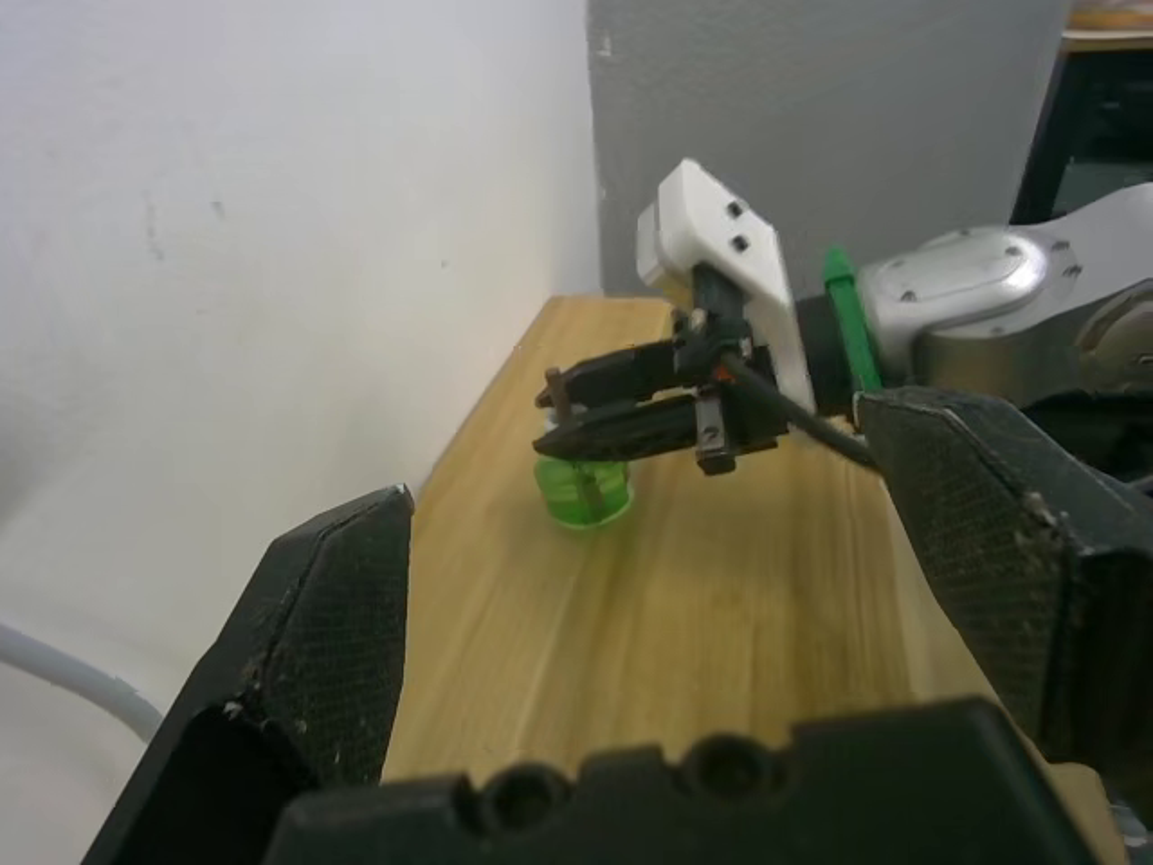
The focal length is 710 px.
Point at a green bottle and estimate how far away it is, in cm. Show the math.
Position in the image: (584, 491)
Edge pixels: (543, 493), (631, 493)
Apparent size = 631 - 543 = 88 px
True size: about 4.3 cm
Distance from the camera = focal length * true size / apparent size = 710 * 4.3 / 88 = 34.7 cm
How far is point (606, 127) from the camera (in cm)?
68.1
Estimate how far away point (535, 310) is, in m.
0.614
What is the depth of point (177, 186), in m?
0.225
